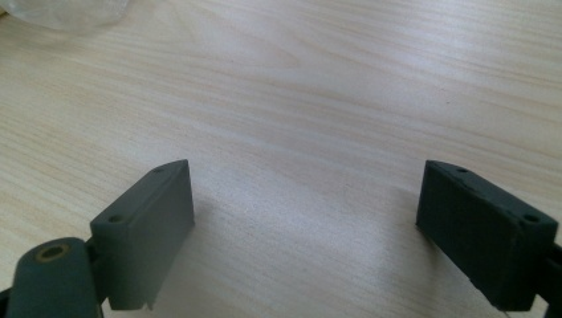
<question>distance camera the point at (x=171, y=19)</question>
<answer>Roughly 158 mm from the viewpoint.</answer>
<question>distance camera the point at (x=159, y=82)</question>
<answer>Roughly 135 mm from the viewpoint.</answer>
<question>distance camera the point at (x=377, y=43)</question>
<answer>Roughly 149 mm from the viewpoint.</answer>
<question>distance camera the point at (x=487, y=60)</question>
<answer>Roughly 143 mm from the viewpoint.</answer>
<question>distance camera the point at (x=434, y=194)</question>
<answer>Roughly 82 mm from the viewpoint.</answer>
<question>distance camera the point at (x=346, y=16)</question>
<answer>Roughly 159 mm from the viewpoint.</answer>
